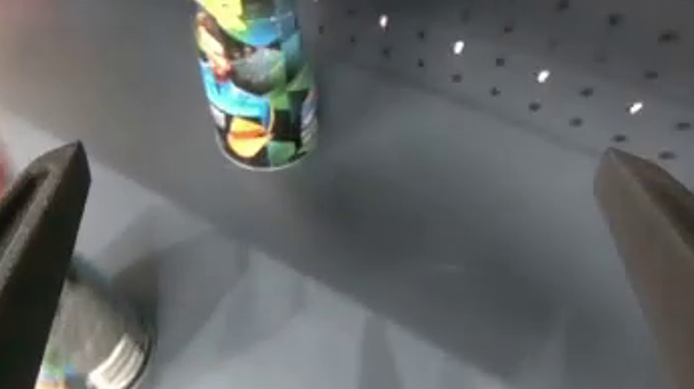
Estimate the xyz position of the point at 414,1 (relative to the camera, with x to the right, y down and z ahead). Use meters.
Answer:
(0.039, -0.114, 0.389)

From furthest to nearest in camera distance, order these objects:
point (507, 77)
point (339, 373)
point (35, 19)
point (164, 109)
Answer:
point (35, 19)
point (164, 109)
point (507, 77)
point (339, 373)

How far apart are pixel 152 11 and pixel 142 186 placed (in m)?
0.187

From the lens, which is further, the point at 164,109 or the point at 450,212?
the point at 164,109

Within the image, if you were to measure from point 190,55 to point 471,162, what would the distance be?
9.14 inches

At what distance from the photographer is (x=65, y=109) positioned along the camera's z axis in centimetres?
47.6

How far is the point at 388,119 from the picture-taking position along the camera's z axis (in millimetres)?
443

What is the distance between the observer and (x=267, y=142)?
15.83 inches

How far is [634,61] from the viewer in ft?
1.112

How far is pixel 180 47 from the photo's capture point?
1.673ft

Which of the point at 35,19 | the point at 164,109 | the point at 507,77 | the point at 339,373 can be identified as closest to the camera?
the point at 339,373

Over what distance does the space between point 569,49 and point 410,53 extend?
10.4 centimetres

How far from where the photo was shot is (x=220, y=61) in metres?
0.351

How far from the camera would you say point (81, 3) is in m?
0.552

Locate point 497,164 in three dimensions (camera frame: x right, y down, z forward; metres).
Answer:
(0.092, -0.019, 0.415)

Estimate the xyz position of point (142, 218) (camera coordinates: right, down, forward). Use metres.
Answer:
(-0.130, 0.015, 0.410)

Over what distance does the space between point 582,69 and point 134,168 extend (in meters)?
0.284

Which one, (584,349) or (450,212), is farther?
(450,212)

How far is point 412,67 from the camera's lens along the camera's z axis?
432mm

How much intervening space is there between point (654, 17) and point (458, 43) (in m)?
0.113

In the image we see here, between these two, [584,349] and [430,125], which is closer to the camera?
[584,349]

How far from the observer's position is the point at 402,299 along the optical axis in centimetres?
36.7

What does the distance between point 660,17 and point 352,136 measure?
0.634 feet
